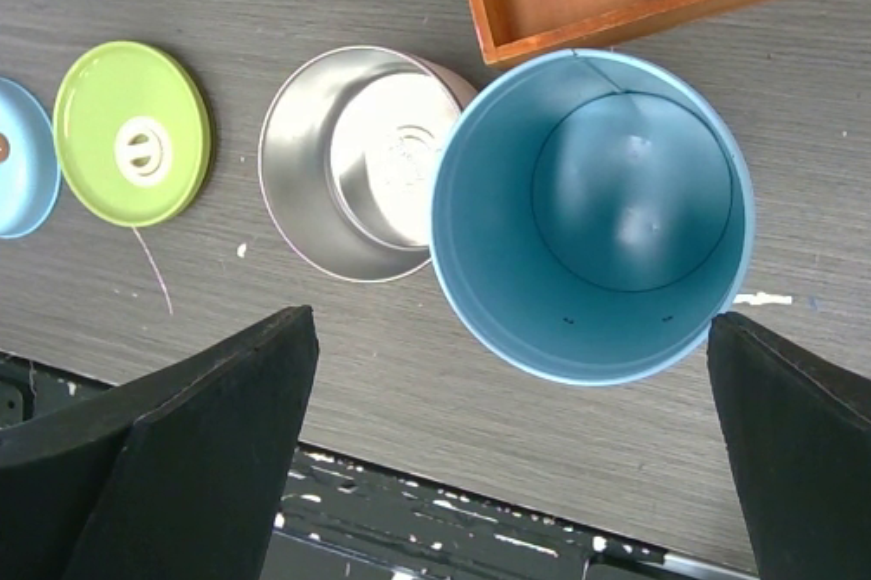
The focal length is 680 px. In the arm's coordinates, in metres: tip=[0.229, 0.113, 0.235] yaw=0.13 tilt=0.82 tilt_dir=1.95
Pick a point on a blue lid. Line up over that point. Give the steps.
Blue lid: at (18, 189)
Where the gripper would land: (620, 240)
Error right in the picture ≈ -0.389 m
Error up in the picture ≈ 0.026 m
Picture right, in the arm's axes = (cos(yaw), sin(yaw)) = (cos(0.13), sin(0.13)) = (0.992, 0.130)
Picture up, in the arm's axes = (-sin(yaw), cos(yaw)) = (-0.130, 0.992)
Move = error right * picture right + error up * picture up = -0.389 * (0.992, 0.130) + 0.026 * (-0.130, 0.992) = (-0.389, -0.025) m
New position = tip + move = (0.229, 0.113) + (-0.389, -0.025) = (-0.160, 0.088) m
Length of the move = sqrt((-0.389)^2 + (-0.025)^2) = 0.390 m
Lined up to begin with (within 0.02 m)? 0.390 >= 0.02, so no
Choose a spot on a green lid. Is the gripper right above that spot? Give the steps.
Green lid: at (134, 134)
Where the gripper would land: (620, 240)
Error right in the picture ≈ -0.302 m
Error up in the picture ≈ 0.061 m
Picture right, in the arm's axes = (cos(yaw), sin(yaw)) = (cos(0.13), sin(0.13)) = (0.992, 0.130)
Picture up, in the arm's axes = (-sin(yaw), cos(yaw)) = (-0.130, 0.992)
Move = error right * picture right + error up * picture up = -0.302 * (0.992, 0.130) + 0.061 * (-0.130, 0.992) = (-0.308, 0.021) m
New position = tip + move = (0.229, 0.113) + (-0.308, 0.021) = (-0.079, 0.134) m
Length of the move = sqrt((-0.308)^2 + 0.021^2) = 0.309 m
Lined up (within 0.02 m)? 0.309 >= 0.02, so no
